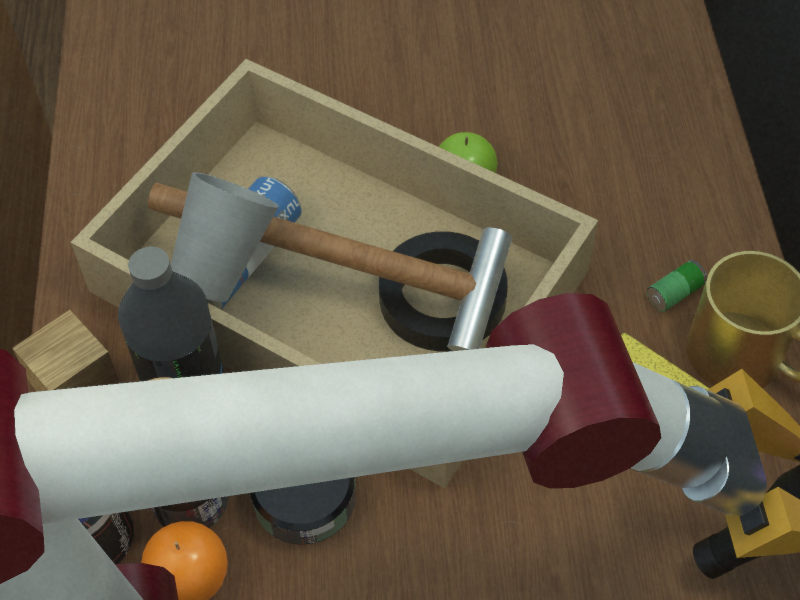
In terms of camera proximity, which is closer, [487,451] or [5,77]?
[487,451]

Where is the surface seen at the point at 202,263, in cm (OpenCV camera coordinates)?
(-16.2, -3.0, 103.4)

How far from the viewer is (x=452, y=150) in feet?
3.861

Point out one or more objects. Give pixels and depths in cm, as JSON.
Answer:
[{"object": "hammer", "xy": [389, 264], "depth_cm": 108.4}, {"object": "battery", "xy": [676, 285], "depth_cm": 112.2}]

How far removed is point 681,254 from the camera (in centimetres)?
117.2

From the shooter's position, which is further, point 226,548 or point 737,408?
point 226,548

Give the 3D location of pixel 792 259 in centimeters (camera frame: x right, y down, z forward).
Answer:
(48.0, -5.0, 153.9)

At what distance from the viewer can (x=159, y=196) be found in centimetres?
110.1

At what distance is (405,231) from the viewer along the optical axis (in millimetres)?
1187

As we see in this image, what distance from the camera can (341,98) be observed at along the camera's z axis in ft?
4.228

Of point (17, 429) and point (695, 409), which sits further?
point (695, 409)

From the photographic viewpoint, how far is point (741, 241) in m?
1.180

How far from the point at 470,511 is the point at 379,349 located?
172 millimetres

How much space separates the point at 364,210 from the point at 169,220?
0.186 m

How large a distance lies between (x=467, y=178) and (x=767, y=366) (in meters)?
0.310

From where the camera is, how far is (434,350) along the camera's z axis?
111.2 cm

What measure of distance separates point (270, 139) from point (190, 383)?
66.0 centimetres

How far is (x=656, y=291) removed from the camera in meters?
1.121
